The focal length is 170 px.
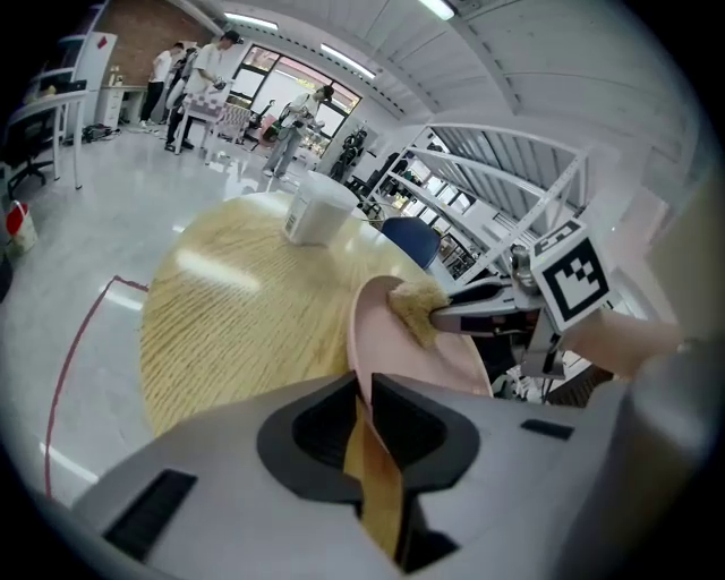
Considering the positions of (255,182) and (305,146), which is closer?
(255,182)

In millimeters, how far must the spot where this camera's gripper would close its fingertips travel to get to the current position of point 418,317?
122

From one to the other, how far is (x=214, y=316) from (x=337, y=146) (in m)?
5.52

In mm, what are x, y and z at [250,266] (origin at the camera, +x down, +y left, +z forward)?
(-21, 104, 145)

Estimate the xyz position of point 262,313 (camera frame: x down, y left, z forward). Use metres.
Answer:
(0.020, 0.080, 0.126)

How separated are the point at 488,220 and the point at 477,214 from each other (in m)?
0.52

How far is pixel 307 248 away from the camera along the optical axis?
21.8cm

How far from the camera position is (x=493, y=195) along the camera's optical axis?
1.23m

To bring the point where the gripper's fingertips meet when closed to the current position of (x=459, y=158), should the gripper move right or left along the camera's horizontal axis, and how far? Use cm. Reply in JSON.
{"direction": "right", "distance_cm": 83.2}

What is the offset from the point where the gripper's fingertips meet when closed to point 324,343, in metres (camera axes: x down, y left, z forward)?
(-0.005, 0.041, 0.036)

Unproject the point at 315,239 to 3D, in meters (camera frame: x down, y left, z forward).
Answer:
(-0.066, 0.061, 0.219)

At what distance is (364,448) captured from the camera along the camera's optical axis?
0.336 feet

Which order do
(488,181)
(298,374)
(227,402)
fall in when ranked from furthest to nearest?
(488,181) → (298,374) → (227,402)

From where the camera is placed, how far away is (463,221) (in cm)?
102.7

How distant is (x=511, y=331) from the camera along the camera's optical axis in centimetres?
14.1

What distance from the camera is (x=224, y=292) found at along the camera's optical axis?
115mm

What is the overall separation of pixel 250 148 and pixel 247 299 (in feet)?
15.24

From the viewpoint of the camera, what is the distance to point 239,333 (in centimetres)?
10.5

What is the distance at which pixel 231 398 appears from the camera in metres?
0.08

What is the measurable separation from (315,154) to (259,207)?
222.87 inches

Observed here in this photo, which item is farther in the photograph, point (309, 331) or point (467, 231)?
point (467, 231)

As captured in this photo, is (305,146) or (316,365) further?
(305,146)

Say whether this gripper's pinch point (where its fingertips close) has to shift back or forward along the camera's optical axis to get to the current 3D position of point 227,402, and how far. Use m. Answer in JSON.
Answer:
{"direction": "back", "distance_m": 0.036}

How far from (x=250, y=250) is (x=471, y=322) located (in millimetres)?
240

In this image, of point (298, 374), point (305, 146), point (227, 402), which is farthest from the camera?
point (305, 146)

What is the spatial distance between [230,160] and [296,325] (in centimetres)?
339.5

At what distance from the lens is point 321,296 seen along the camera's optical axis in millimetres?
180
